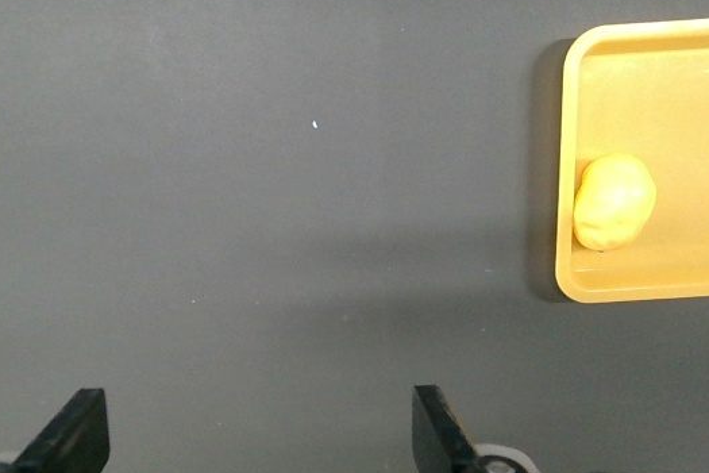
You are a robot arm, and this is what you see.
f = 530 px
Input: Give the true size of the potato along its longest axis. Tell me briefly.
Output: Along its longest axis, the potato measures 9.5 cm.
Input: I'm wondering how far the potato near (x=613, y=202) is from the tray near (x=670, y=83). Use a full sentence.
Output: Going straight from the tray to the potato covers 13.8 cm.
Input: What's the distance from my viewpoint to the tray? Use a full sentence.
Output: The image puts the tray at a depth of 49.9 cm.
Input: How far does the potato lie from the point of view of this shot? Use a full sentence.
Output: The image puts the potato at a depth of 47.2 cm.
